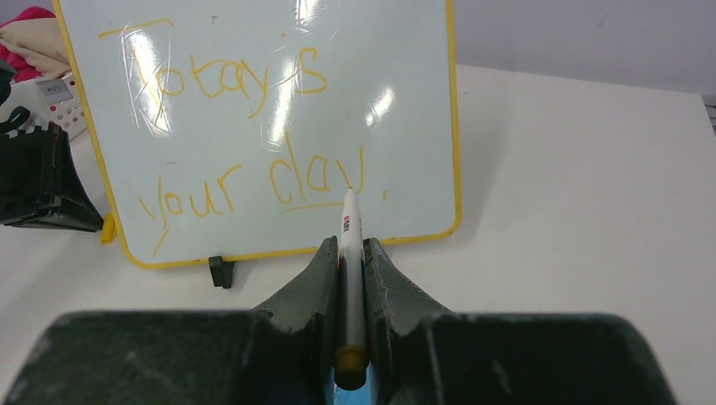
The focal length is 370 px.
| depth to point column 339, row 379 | 0.090 meters. |
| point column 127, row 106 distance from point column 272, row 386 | 0.375 meters. |
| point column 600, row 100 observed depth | 0.539 meters. |
